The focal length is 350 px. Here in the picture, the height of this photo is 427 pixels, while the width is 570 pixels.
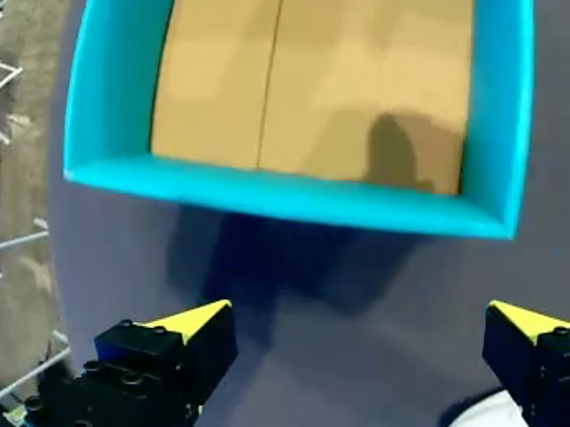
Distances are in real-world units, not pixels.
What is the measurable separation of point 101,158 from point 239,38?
0.194 metres

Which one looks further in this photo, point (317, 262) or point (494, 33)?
point (317, 262)

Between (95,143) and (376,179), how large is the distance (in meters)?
0.287

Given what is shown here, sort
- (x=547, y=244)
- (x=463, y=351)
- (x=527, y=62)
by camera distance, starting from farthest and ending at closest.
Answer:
(x=463, y=351) → (x=547, y=244) → (x=527, y=62)

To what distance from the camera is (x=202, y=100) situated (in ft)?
1.228

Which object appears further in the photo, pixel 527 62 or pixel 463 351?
pixel 463 351

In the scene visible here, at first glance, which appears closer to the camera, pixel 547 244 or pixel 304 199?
pixel 304 199

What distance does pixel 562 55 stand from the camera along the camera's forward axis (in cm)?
26.5

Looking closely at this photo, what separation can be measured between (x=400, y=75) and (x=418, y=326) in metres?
0.277

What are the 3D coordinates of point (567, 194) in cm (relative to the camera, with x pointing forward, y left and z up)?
(29.4, -30.7, 1.3)

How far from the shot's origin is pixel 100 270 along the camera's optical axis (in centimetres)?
46.8

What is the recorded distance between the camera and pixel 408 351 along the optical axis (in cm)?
37.3

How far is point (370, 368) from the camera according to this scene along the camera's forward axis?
389mm

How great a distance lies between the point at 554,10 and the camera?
0.840 feet

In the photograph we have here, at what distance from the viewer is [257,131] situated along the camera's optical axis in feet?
1.194

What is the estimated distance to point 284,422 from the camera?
1.436 ft

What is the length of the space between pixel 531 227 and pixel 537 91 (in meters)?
0.151

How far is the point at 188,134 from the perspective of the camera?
38.6cm

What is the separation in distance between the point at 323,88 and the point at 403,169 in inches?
4.56

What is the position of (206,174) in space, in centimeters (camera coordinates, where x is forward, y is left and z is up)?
(32.0, 7.4, 3.4)

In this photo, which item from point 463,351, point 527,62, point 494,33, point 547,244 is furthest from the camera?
point 463,351

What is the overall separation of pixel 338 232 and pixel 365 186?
6.2 centimetres

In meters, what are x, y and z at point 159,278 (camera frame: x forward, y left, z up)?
(0.438, 0.167, -0.087)
